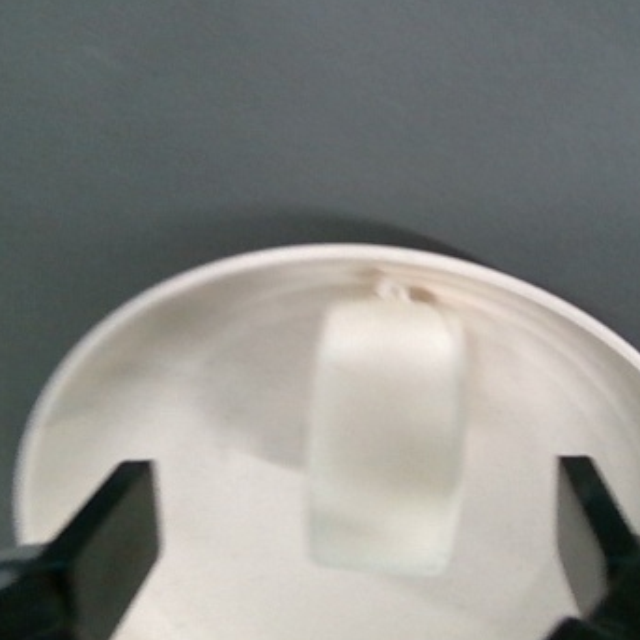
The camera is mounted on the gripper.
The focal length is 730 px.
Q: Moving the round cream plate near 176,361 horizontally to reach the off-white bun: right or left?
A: right
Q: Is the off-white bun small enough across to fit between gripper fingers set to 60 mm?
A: Yep
